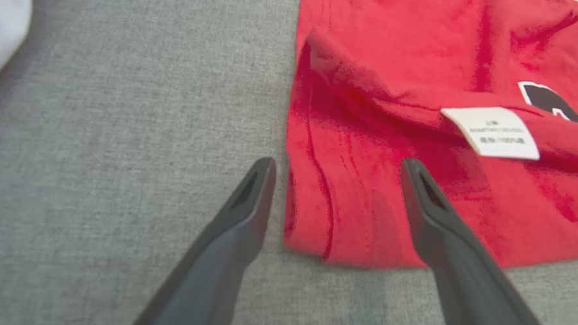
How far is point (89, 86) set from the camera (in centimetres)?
13.1

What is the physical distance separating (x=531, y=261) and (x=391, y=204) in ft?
0.221

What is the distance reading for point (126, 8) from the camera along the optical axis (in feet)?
0.503

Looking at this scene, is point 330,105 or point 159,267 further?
point 330,105

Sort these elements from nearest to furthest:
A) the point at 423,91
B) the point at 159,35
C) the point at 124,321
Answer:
the point at 124,321, the point at 423,91, the point at 159,35

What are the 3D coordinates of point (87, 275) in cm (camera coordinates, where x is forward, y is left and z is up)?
(10.2, 6.1, -3.4)

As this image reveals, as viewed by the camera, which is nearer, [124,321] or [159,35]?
[124,321]

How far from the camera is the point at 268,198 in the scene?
0.312ft

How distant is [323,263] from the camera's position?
113mm

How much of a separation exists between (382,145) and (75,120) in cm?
11.9

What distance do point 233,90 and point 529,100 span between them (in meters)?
0.159

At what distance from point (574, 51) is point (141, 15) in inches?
10.55

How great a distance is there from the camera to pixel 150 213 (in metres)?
0.113

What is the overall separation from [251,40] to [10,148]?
10.3 centimetres

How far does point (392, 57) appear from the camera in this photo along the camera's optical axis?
0.532 ft

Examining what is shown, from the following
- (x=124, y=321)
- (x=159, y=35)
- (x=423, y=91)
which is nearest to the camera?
(x=124, y=321)

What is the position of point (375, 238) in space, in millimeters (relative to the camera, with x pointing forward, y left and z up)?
(114, -32, -28)

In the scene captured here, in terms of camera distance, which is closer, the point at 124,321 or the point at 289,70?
the point at 124,321

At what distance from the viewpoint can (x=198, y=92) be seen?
0.448 feet

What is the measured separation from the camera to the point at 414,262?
0.376ft

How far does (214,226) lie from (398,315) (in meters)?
0.075

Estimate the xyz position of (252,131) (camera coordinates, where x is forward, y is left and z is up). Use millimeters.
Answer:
(132, 15, 13)

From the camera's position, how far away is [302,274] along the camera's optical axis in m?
0.111
